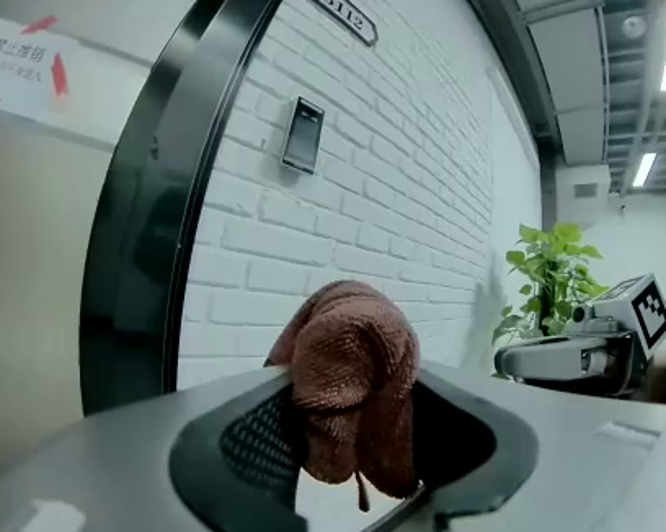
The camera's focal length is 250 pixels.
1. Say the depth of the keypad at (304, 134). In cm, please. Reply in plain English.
I'd estimate 45.0 centimeters.
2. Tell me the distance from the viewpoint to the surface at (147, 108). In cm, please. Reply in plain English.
Estimated at 27.2 centimeters.
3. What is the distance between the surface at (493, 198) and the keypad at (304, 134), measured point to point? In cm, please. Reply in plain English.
Roughly 131.1 centimeters in a straight line.
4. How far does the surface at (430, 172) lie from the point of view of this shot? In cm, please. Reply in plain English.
79.1 centimeters from the camera.
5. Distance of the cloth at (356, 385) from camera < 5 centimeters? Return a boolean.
false
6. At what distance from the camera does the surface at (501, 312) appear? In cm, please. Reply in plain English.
About 140.2 centimeters from the camera.
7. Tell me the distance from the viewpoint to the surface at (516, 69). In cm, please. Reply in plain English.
Somewhere near 168.6 centimeters.
